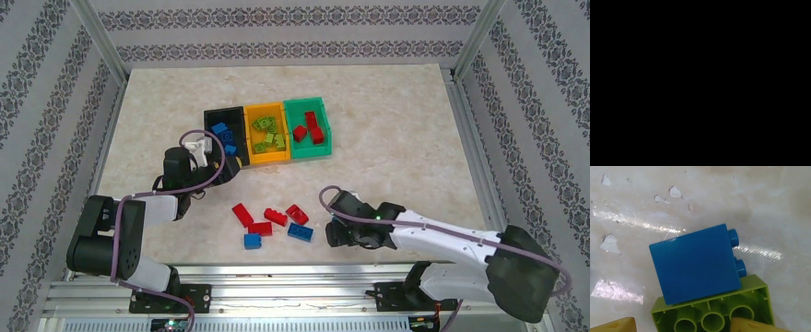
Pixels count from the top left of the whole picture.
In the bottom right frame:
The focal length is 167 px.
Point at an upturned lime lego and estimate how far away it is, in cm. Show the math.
Position in the image: (717, 320)
Edges: (657, 330), (770, 303)
Apparent size = √((770 - 657)² + (330 - 303)²) = 116 px
True size ≈ 6.2 cm
Depth = focal length × true size / apparent size = 167 × 6.2 / 116 = 8.9 cm
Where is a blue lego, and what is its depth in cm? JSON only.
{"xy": [696, 263], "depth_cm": 7.9}
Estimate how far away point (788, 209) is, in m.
0.101
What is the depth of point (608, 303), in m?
0.121
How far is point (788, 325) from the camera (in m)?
0.109
